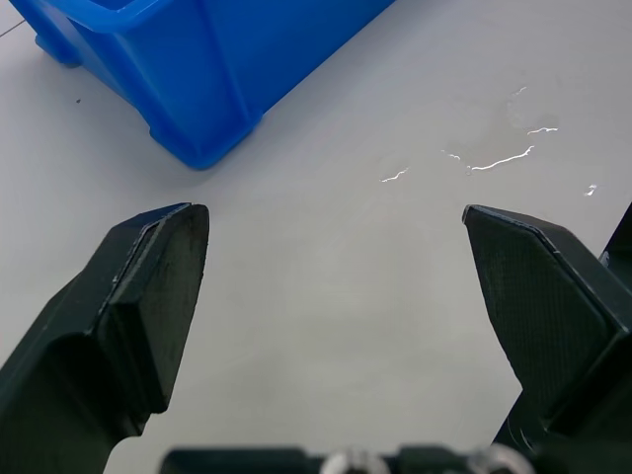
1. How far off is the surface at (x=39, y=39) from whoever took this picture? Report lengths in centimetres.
The camera is 27.9 cm from the surface at (x=39, y=39).
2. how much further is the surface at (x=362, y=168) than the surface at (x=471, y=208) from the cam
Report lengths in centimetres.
by 10.2 cm
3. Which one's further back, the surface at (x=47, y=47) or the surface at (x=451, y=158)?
The surface at (x=47, y=47) is deeper.
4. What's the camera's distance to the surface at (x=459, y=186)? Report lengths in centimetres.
It's about 17.9 cm away.
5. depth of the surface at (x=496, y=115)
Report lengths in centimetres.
I'd estimate 19.8 cm.
